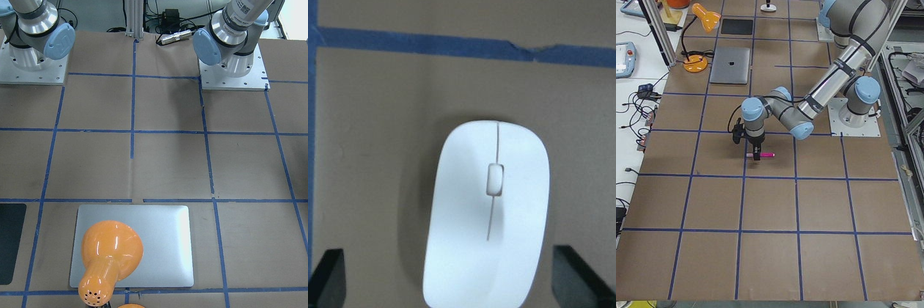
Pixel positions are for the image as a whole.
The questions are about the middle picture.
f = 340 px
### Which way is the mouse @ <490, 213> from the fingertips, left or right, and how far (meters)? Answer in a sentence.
For the fingers to line up with the mouse @ <490, 213>, the hand should shift 0.02 m to the right.

